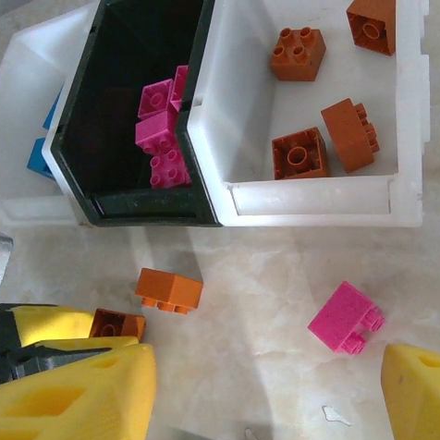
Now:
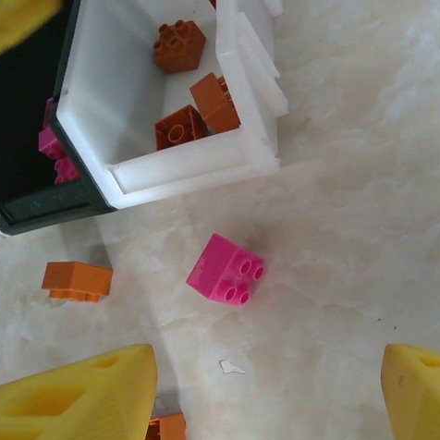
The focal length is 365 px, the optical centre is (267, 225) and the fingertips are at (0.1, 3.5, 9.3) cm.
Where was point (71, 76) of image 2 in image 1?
[205, 85]
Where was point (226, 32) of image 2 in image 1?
[405, 78]
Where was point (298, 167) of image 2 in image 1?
[428, 216]
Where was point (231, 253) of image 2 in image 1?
[364, 308]
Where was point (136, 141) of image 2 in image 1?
[248, 155]
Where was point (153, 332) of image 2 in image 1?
[247, 358]
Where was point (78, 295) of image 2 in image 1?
[171, 307]
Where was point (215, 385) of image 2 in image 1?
[316, 430]
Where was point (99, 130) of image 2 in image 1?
[224, 146]
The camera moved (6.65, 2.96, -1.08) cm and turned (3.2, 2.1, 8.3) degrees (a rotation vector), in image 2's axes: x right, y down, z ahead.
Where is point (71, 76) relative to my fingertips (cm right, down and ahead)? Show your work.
In image 1: (205, 85)
Lens distortion: small
With the camera's turn undone = (205, 85) rotated by (-3.2, -2.1, -8.3) degrees = (175, 118)
Shift in x = 175 - 71 = 104 px
Pixels from centre = 175 - 267 = -92 px
Depth = (focal length · move right - pixels from centre · move ahead) / shift = (365 · 6.65 - (-92) · (-1.08)) / 104 = (2427.25 - 99.36) / 104 = 2327.89 / 104 = 22.4 cm
Right of the camera ≈ -12.2 cm
Down from the camera ≈ -9.3 cm
Offset = (right, down, depth) - fingertips = (-12.2, -9.3, 22.4) - (0.1, 3.5, 9.3) = (-12.3, -12.8, 13.1) cm
Would closing now pinch that exact spot? no
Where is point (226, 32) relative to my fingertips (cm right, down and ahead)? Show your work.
In image 1: (405, 78)
Lens distortion: small
With the camera's turn undone = (405, 78) rotated by (-3.2, -2.1, -8.3) degrees = (367, 86)
Shift in x = 367 - 226 = 141 px
Pixels from centre = 367 - 267 = 100 px
Depth = (focal length · move right - pixels from centre · move ahead) / shift = (365 · 6.65 - 100 · (-1.08)) / 141 = (2427.25 - (-108)) / 141 = 2535.25 / 141 = 18.0 cm
Right of the camera = (x - centre x) · depth / focal length = (226 - 267) · 18.0 / 365 = -2.0 cm
Down from the camera = (y - centre y) · depth / focal length = (32 - 225) · 18.0 / 365 = -9.5 cm
Offset = (right, down, depth) - fingertips = (-2.0, -9.5, 18.0) - (0.1, 3.5, 9.3) = (-2.1, -13.0, 8.7) cm
Would closing now pinch that exact spot? no
